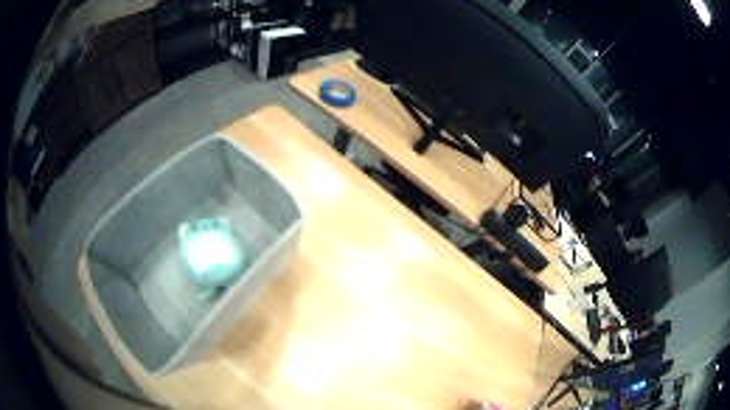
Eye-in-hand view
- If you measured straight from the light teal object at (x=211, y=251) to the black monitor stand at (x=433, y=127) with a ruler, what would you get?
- About 60.5 centimeters
